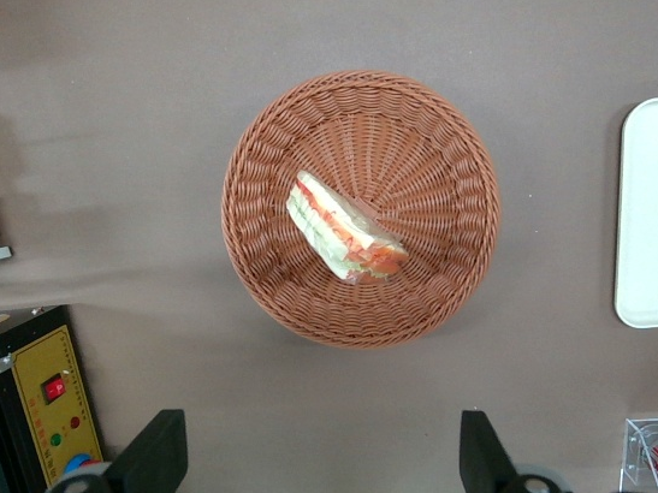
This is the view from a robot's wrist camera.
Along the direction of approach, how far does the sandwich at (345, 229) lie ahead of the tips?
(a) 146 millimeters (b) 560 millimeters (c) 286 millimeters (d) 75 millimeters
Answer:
c
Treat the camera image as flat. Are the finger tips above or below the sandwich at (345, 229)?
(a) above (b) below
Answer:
b
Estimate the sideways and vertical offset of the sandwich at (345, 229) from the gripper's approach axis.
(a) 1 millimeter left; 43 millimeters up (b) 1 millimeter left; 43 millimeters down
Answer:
a
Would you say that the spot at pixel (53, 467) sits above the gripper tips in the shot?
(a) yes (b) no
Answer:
b
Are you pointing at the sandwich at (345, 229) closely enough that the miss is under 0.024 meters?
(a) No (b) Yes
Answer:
a
